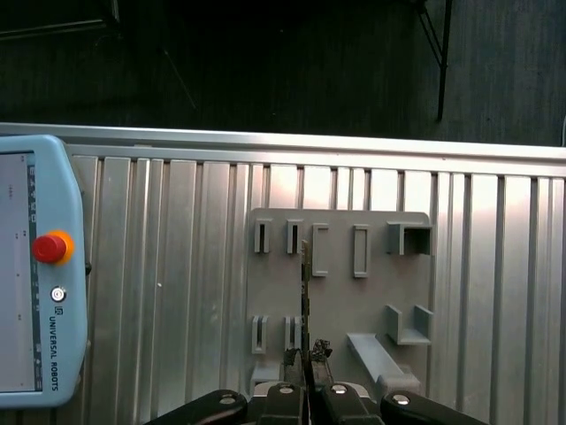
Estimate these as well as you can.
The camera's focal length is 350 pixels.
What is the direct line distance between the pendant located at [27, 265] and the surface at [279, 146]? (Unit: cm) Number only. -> 30.7
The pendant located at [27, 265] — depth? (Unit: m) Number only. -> 0.376
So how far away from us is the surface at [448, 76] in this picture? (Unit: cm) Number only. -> 123.4
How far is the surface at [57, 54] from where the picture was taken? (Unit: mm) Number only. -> 1249
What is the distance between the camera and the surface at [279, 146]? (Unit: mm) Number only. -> 412
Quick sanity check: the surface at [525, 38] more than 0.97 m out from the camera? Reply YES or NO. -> YES
